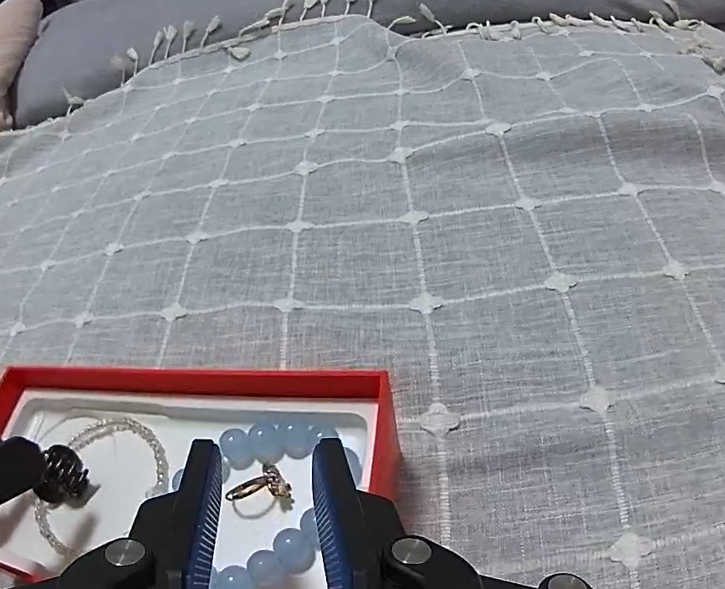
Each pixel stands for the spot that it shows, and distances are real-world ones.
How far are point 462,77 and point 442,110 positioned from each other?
5.0 cm

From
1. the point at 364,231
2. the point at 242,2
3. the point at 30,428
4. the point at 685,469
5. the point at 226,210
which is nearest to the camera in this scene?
the point at 685,469

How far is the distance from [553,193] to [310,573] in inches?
10.15

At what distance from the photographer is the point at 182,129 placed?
19.05 inches

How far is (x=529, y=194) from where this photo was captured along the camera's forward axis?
0.308 metres

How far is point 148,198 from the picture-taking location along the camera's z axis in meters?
0.393

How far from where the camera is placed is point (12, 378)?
0.651 ft

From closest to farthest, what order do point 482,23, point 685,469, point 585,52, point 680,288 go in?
point 685,469, point 680,288, point 585,52, point 482,23

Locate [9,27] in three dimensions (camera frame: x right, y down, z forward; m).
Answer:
(-0.629, -0.523, 0.705)

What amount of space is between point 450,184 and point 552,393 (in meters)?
0.165

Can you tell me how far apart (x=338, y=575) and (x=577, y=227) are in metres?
0.255

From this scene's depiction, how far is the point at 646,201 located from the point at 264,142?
0.999 feet

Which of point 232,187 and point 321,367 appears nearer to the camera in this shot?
point 321,367

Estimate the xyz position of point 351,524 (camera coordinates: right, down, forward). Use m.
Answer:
(-0.001, 0.042, 0.088)

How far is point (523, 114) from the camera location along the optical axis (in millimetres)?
385

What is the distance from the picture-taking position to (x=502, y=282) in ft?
0.861

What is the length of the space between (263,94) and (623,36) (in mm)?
411

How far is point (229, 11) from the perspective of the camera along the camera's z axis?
58.8cm

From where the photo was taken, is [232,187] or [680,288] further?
[232,187]

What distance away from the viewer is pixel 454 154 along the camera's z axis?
0.341 meters

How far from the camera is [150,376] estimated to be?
186 mm

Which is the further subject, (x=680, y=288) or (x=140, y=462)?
(x=680, y=288)

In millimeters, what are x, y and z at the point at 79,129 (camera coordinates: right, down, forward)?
(-357, -223, 573)
